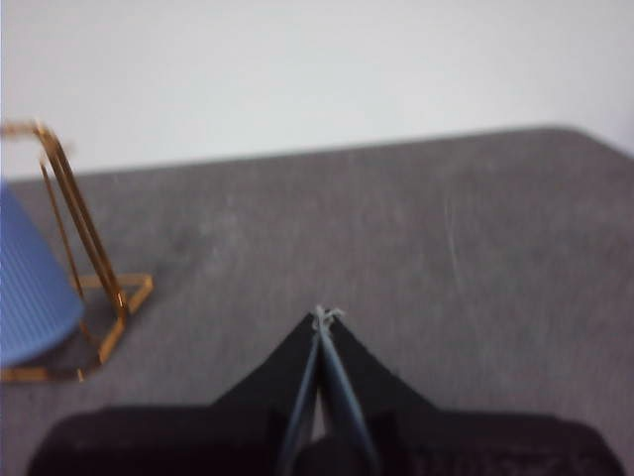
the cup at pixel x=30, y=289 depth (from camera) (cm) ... 29
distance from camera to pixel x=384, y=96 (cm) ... 73
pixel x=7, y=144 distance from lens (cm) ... 72
